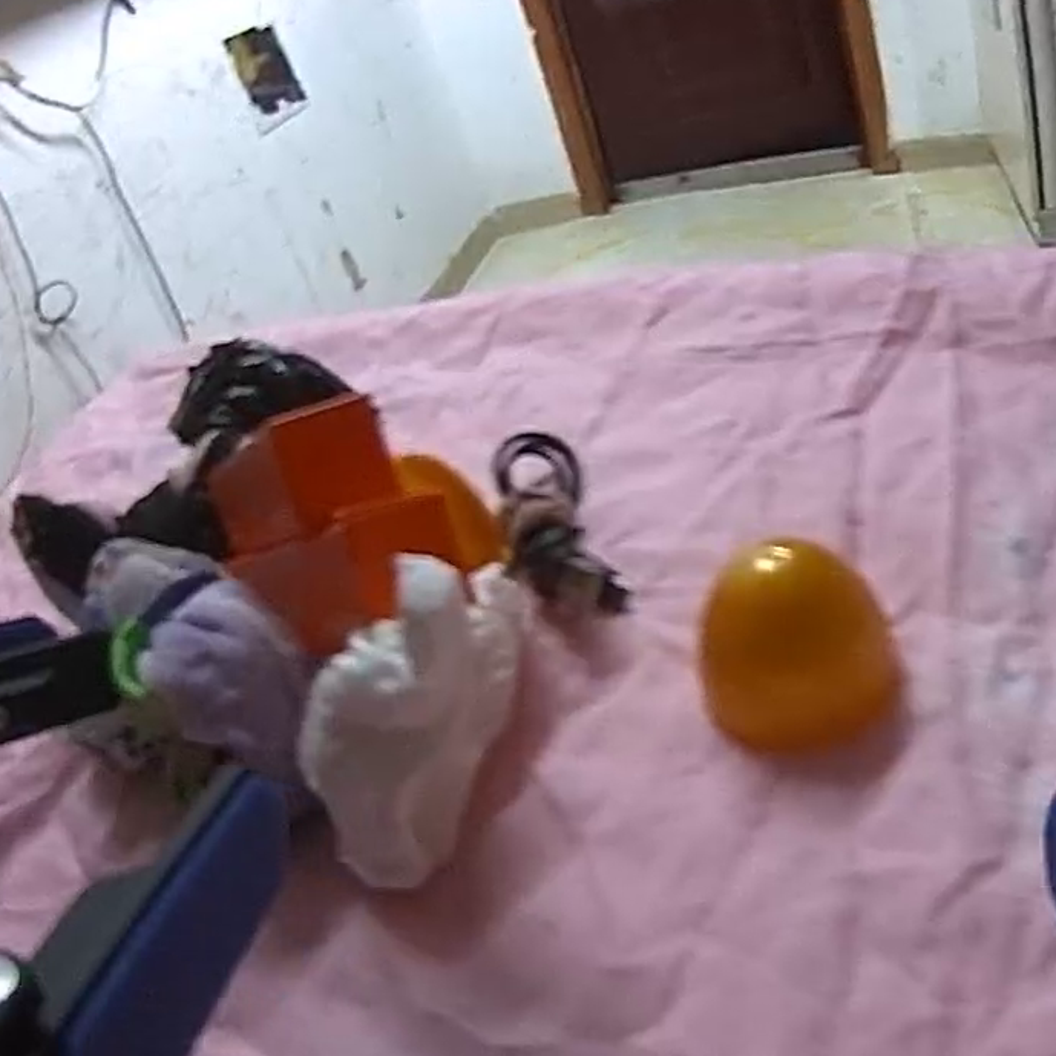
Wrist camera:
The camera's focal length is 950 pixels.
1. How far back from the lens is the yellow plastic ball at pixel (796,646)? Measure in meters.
0.174m
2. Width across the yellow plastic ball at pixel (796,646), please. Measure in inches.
1.4in
